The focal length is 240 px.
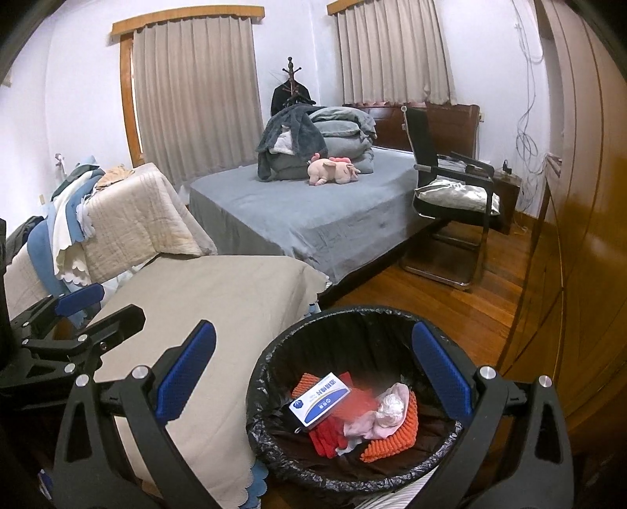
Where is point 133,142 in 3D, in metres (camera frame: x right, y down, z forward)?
(-1.892, -1.201, 1.767)

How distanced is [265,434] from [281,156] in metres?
1.60

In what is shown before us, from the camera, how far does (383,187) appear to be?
49.36 inches

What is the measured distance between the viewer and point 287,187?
138.8cm

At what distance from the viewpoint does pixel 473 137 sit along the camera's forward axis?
5.396 ft

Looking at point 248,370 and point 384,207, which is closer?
point 248,370

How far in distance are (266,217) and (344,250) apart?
37.0 centimetres

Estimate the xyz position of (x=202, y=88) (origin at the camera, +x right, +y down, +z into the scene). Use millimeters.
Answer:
(-1224, -1849, 1939)

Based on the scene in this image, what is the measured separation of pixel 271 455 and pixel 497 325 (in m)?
1.17

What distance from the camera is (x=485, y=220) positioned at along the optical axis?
894 millimetres

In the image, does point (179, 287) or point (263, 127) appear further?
point (263, 127)

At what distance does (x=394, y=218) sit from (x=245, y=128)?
2208mm

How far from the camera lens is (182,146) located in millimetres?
2110

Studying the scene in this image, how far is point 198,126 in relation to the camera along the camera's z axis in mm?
2130

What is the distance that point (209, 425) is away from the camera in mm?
275

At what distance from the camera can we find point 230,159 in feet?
8.32

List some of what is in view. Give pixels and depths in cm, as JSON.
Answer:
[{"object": "grey-sheeted bed", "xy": [306, 211], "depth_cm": 100.9}, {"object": "black chair", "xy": [450, 195], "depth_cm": 101.5}, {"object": "crumpled pink-white wad", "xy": [386, 410], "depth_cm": 32.0}, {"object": "pink plush", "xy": [333, 170], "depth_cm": 134.1}, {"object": "quilt", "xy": [141, 219], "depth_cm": 62.4}, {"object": "white-and-blue box", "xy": [319, 397], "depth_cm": 36.7}]

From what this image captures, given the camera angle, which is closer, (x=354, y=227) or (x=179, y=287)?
(x=179, y=287)
